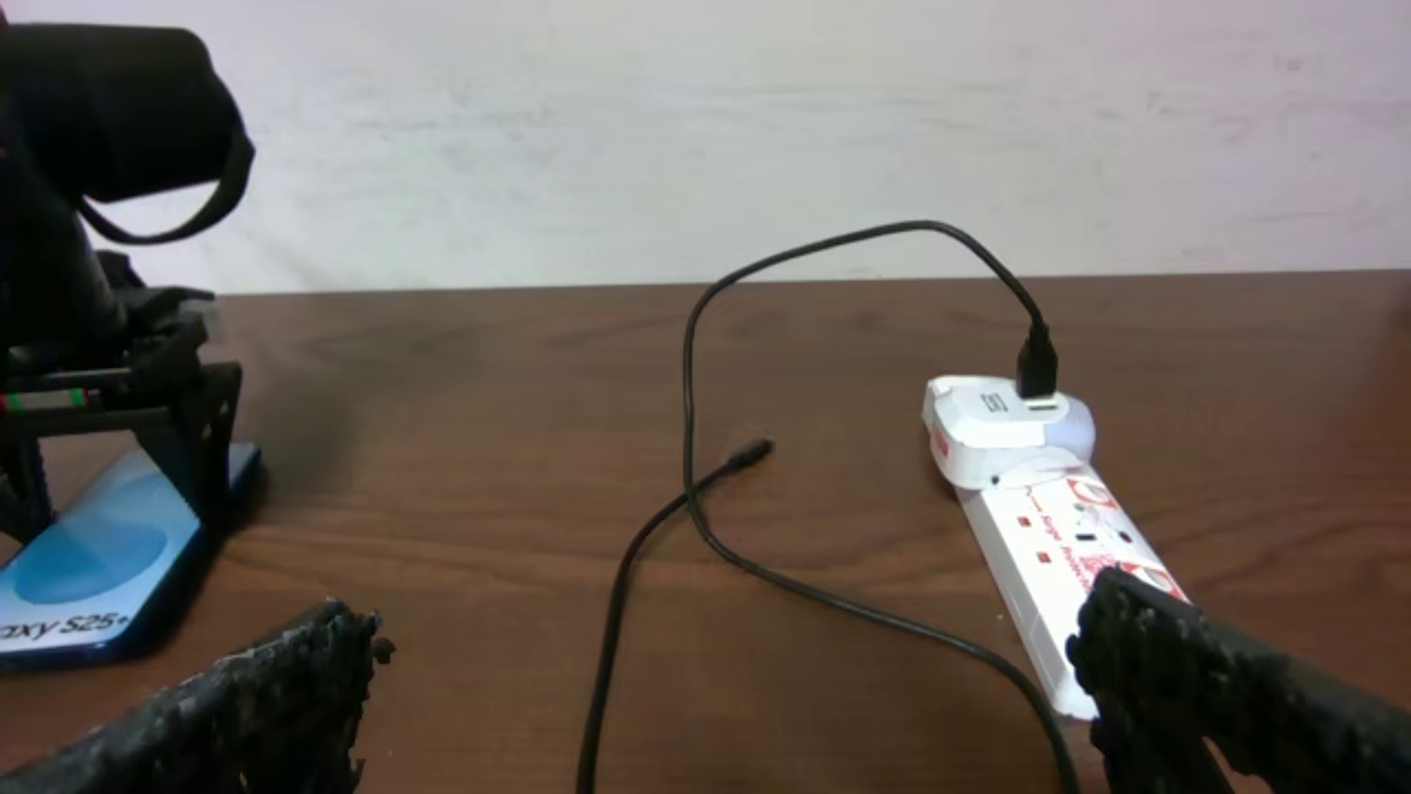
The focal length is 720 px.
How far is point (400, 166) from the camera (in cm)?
56.9
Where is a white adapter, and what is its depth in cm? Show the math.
Pixel: (1010, 444)
Edge pixels: (986, 562), (1115, 499)
Span in the image = √((1115 - 986)² + (562 - 499)²) = 144 px
Real span ≈ 6.6 cm
Distance from the camera = focal length · real span / span in the image = 720 · 6.6 / 144 = 33.0 cm
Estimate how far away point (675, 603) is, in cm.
31.6
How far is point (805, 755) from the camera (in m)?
0.254
